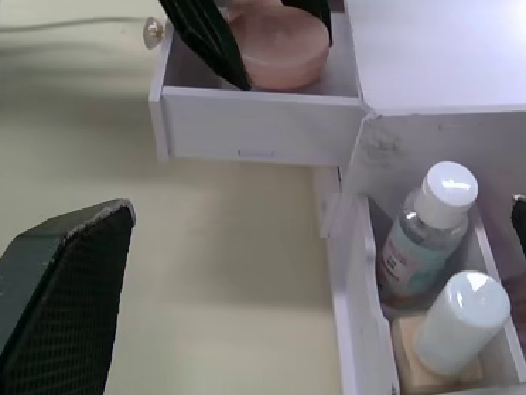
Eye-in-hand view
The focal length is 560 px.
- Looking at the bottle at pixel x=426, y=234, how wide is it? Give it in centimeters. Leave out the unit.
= 2.7
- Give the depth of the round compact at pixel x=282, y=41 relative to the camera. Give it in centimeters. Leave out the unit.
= 29.1
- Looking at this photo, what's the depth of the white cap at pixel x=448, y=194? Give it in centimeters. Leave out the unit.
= 22.3
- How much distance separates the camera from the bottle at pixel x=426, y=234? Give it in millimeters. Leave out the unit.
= 237
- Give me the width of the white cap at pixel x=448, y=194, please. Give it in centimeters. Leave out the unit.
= 2.0
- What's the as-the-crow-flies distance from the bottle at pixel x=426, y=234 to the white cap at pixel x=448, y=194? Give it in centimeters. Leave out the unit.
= 2.3
